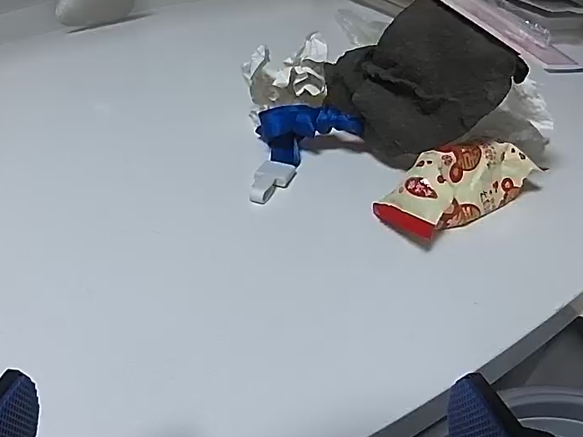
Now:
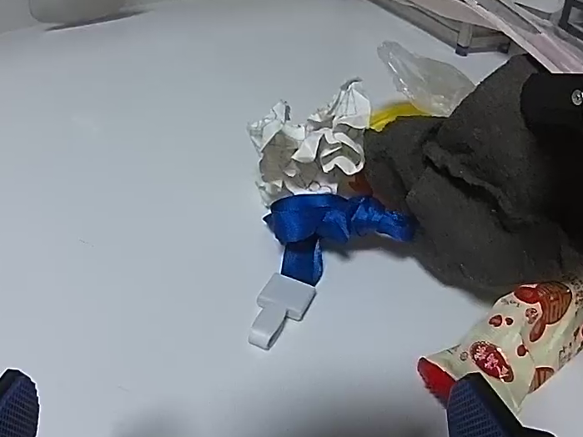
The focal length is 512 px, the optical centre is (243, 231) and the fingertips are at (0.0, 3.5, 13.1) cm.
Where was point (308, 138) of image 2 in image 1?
[283, 71]
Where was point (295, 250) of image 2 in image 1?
[279, 146]
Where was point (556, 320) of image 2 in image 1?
[471, 168]
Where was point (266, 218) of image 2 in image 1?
[257, 129]
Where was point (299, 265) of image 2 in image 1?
[283, 155]
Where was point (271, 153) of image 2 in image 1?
[258, 87]
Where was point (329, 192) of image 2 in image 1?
[300, 105]
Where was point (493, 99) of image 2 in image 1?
[406, 25]
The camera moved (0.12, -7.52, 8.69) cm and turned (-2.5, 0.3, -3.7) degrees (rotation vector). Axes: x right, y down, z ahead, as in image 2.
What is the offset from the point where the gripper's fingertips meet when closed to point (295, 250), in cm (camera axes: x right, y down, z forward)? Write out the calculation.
In image 1: (279, 146)
Lens distortion: small
Without the rotation = (279, 146) rotated by (2.5, -0.3, 3.7) degrees = (283, 125)
Disparity in y = 125 − 250 = -125 px
Pixels from centre = 125 − 231 = -106 px
Depth = (focal length × move down − pixels from centre × move ahead) / disparity = (512 × (-7.52) − (-106) × 8.69) / (-125) = (-3850.24 − (-921.14)) / (-125) = -2929.1 / (-125) = 23.4 cm
Right of the camera = (x − centre x) × depth / focal length = (295 − 243) × 23.4 / 512 = 2.4 cm
Down from the camera = (y − centre y) × depth / focal length = (250 − 231) × 23.4 / 512 = 0.9 cm
Offset = (right, down, depth) − fingertips = (2.4, 0.9, 23.4) − (0.0, 3.5, 13.1) = (2.4, -2.6, 10.3) cm
Would closing now pinch that exact spot? no
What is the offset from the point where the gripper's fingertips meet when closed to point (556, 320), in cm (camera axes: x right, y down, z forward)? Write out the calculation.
In image 1: (471, 168)
Lens distortion: too large to triangulate
Estimated depth ≈ 18.0 cm
Right of the camera ≈ 12.9 cm
Down from the camera ≈ 3.7 cm
Offset = (right, down, depth) − fingertips = (12.9, 3.7, 18.0) − (0.0, 3.5, 13.1) = (12.9, 0.2, 4.9) cm
Would closing now pinch that exact spot? no
